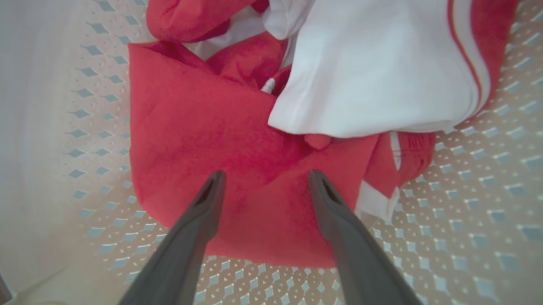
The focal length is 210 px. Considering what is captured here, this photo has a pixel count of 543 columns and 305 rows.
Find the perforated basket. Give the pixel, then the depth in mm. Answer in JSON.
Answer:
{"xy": [491, 204], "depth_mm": 79}

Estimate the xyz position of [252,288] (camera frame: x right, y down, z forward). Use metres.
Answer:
(-0.014, 0.100, 0.156)

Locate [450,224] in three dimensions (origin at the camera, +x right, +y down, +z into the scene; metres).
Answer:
(0.082, 0.033, 0.093)

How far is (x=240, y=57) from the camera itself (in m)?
0.130

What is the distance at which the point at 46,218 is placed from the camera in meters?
0.115

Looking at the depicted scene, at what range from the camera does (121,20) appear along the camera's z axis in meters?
0.115

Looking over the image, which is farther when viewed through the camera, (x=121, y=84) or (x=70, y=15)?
(x=121, y=84)

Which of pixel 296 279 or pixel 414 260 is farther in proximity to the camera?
pixel 296 279

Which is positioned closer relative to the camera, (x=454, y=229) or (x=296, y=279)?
(x=454, y=229)

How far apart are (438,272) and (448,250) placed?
10 millimetres

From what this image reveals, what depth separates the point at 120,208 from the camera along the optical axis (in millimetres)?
148

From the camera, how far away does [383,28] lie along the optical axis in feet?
0.302

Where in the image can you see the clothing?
(204, 127)

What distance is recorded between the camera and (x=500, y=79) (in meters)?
0.092

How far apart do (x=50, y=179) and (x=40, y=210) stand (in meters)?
0.018

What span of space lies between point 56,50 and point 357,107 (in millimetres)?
152

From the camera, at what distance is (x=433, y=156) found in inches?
4.64

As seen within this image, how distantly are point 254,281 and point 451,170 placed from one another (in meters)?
0.147

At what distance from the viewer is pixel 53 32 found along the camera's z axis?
93mm
